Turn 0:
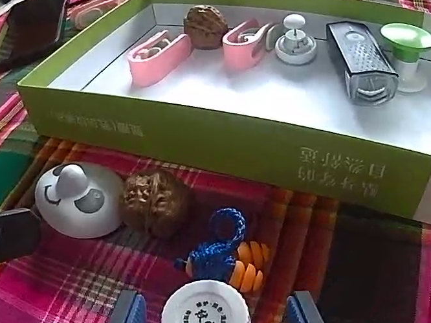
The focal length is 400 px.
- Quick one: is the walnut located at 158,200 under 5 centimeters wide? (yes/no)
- yes
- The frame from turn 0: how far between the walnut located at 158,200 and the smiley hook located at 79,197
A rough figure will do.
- about 3 centimeters
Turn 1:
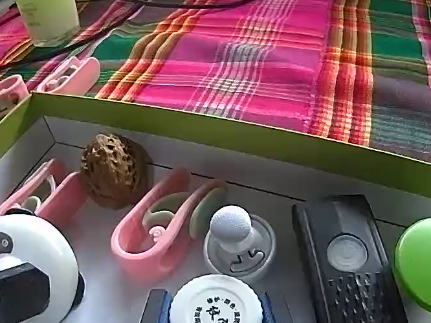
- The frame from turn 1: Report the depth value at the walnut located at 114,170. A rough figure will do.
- about 15 centimeters
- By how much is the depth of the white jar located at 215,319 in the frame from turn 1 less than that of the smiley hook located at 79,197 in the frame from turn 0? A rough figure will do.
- 5 centimeters
